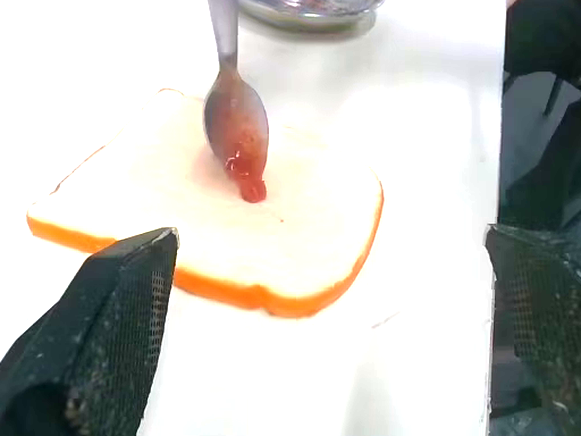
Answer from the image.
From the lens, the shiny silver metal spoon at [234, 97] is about 170 millimeters away.
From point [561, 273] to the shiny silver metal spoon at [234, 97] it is 129 millimeters.
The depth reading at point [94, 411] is 62 millimeters.
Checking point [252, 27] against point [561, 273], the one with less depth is point [561, 273].
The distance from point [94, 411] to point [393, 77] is 291 millimeters.
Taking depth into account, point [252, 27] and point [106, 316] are 312 millimeters apart.
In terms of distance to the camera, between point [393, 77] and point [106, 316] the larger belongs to point [393, 77].
